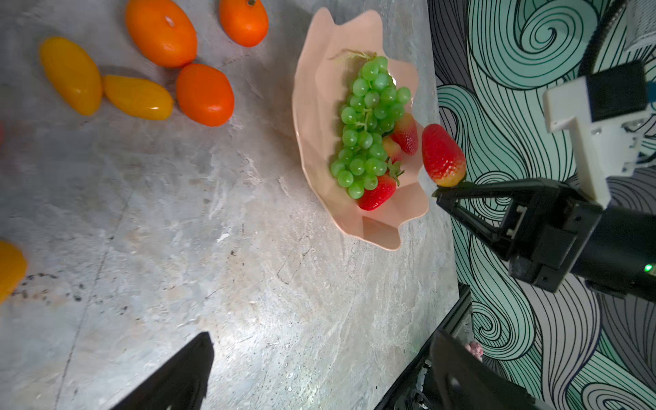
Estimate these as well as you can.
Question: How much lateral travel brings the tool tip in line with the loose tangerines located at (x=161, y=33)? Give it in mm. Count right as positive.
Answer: -110

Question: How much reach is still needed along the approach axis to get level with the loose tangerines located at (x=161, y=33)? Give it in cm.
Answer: 12.8

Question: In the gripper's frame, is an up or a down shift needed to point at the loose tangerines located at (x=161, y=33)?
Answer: up

